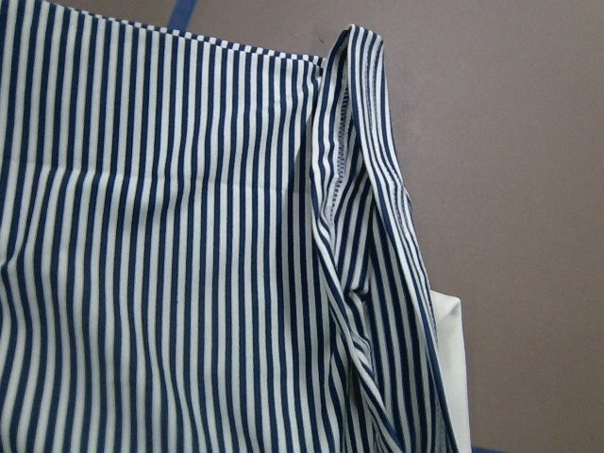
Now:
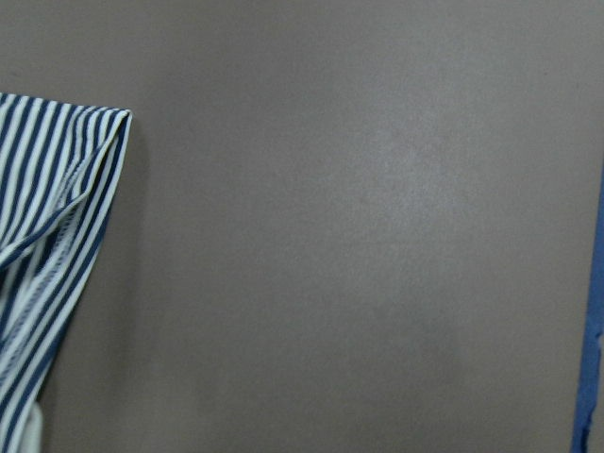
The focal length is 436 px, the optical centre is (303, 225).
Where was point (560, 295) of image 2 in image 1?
out of view
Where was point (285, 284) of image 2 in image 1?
[551, 210]
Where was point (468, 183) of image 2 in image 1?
out of view
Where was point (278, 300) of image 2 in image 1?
[550, 221]
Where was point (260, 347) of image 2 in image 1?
[548, 256]
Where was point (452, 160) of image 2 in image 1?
out of view
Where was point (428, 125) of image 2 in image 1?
out of view
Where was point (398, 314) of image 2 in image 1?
out of view
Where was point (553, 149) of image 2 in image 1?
out of view
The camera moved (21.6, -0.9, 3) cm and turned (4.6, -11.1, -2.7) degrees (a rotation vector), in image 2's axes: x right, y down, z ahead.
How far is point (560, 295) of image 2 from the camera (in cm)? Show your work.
Match in image 1: out of view, so can't triangulate
Depth by eye: about 22.2 cm
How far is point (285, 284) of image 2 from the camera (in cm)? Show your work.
Match in image 1: (551, 210)
Lens distortion: small
Corrected for the turn = (551, 210) rotated by (-4.6, 11.1, 2.7) degrees = (679, 261)
Parallax in x = 679 - 285 = 394 px
Pixels from centre = 679 - 303 = 376 px
Depth = (focal length * move right - pixels from centre * move ahead) / parallax = (436 * 21.6 - 376 * 3) / 394 = (9417.6 - 1128) / 394 = 8289.6 / 394 = 21.0 cm
